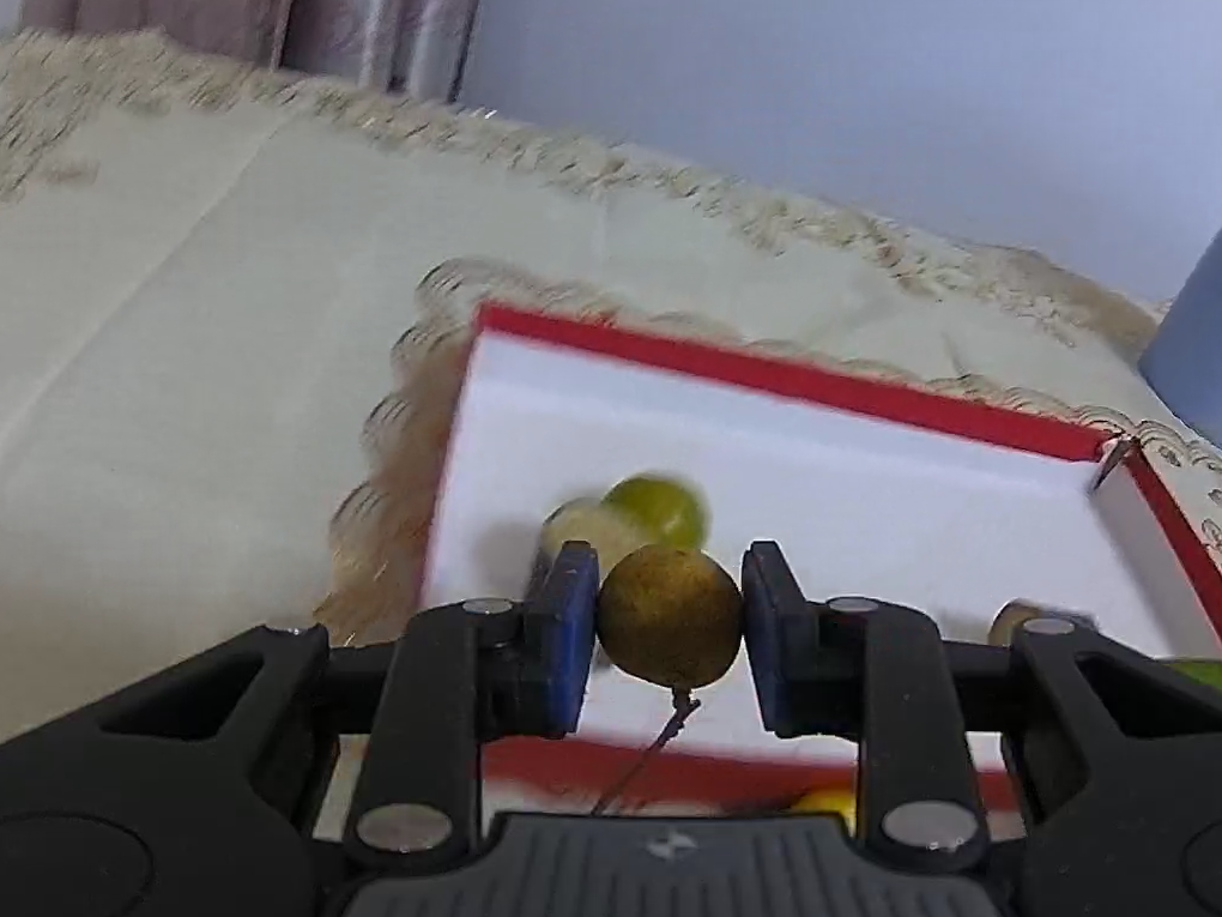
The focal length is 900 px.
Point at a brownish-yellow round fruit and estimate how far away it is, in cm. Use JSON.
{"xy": [666, 603], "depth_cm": 12.9}
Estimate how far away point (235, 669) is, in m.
0.085
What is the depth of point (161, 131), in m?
0.444
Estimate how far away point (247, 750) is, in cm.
6.7
